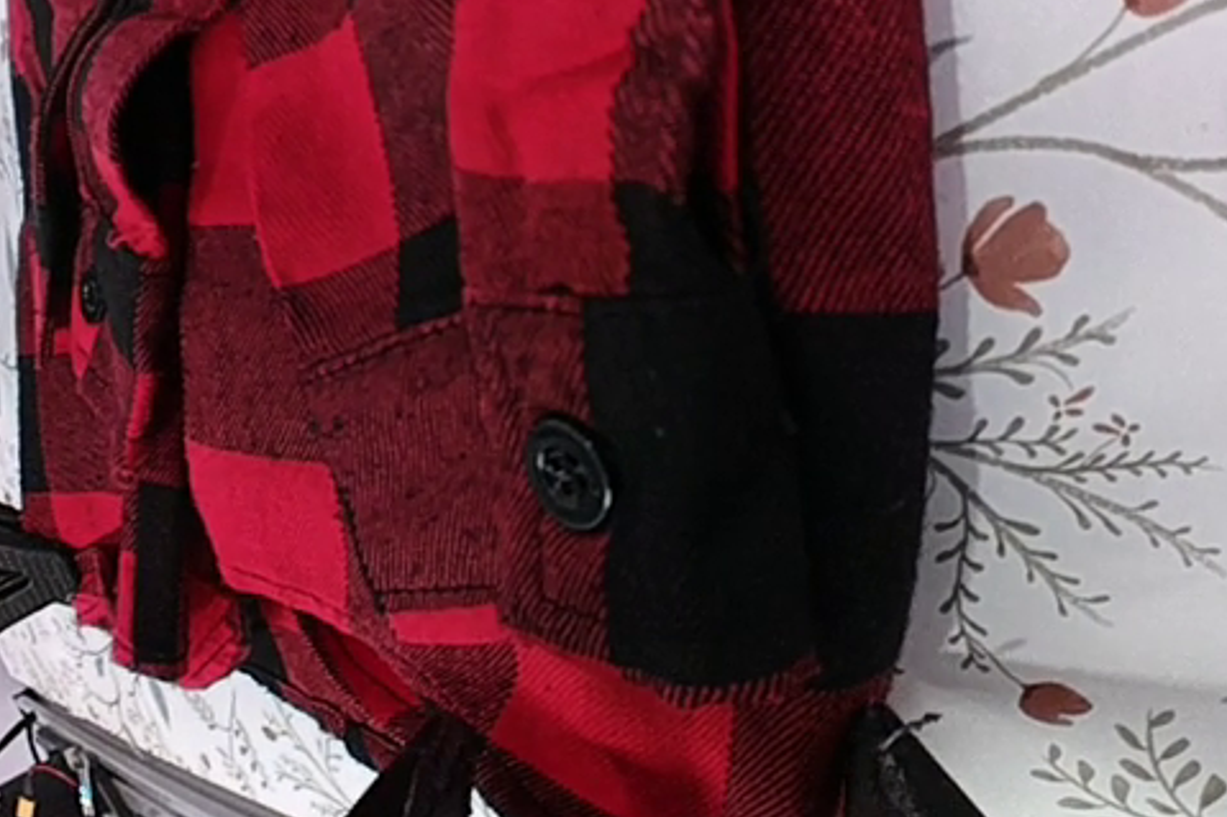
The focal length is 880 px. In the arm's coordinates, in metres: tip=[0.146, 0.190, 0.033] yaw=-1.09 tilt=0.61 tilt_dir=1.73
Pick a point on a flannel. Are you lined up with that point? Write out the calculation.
Flannel: at (477, 249)
Going straight down, the gripper lands at: (660, 746)
Gap right in the image: about -0.021 m
Gap up in the image: about 0.057 m
Image right, in the arm's axes = (cos(yaw), sin(yaw)) = (cos(-1.09), sin(-1.09)) = (0.462, -0.887)
Image up, in the arm's axes = (-sin(yaw), cos(yaw)) = (0.887, 0.462)
Move = gap right * image right + gap up * image up = -0.021 * (0.462, -0.887) + 0.057 * (0.887, 0.462) = (0.041, 0.045) m
Goal = tip + move = (0.146, 0.190) + (0.041, 0.045) = (0.187, 0.235) m
Distance to move = sqrt(0.041^2 + 0.045^2) = 0.061 m
Lined up (within 0.02 m)? 0.061 >= 0.02, so no
